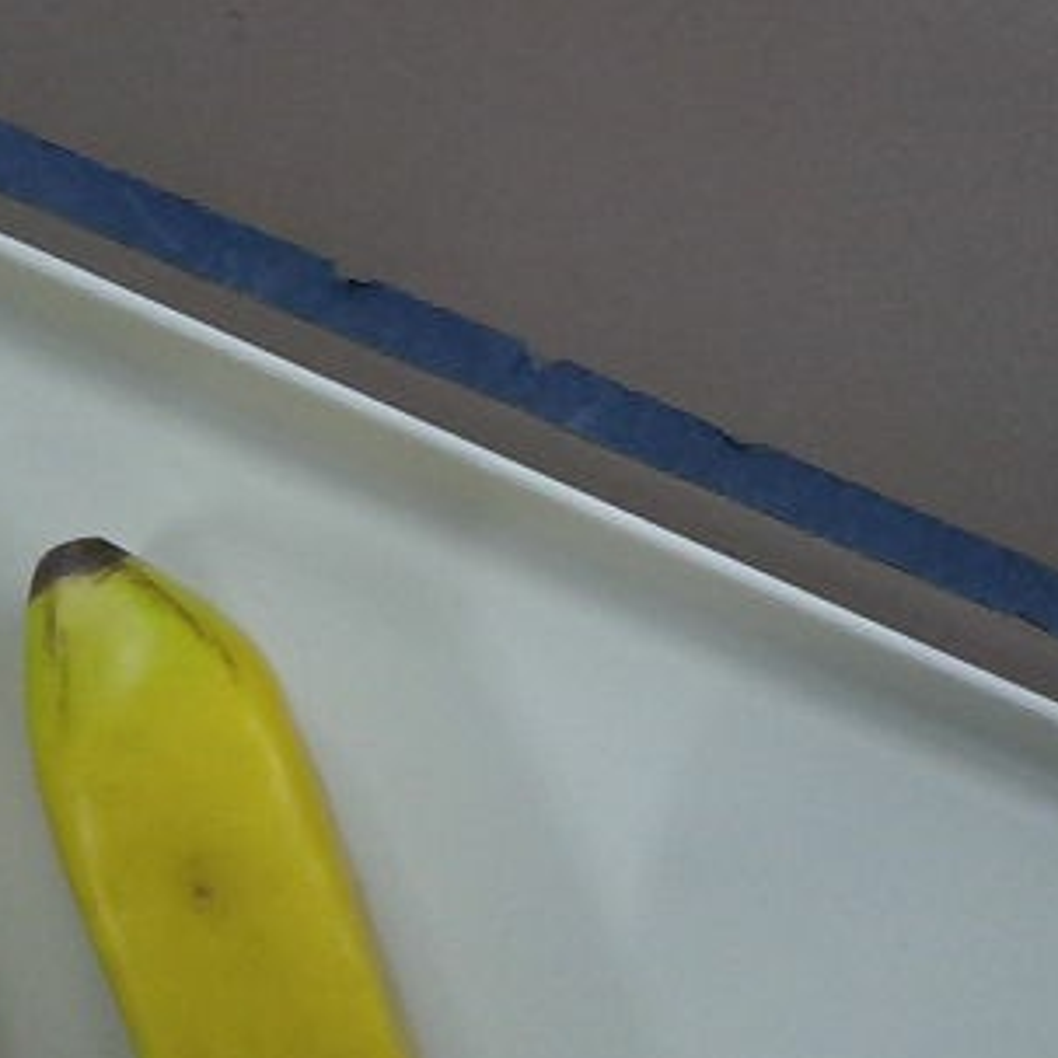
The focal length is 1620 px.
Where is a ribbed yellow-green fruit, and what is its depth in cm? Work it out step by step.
Pixel: (211, 874)
Edge pixels: (77, 900), (326, 809)
Apparent size = √((326 - 77)² + (900 - 809)²) = 265 px
True size ≈ 3.1 cm
Depth = focal length · true size / apparent size = 1620 · 3.1 / 265 = 19.0 cm
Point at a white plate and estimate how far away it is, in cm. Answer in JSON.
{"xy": [721, 860], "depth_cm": 23.3}
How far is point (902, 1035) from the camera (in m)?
0.23
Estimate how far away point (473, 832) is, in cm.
22.7
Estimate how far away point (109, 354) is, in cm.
22.7
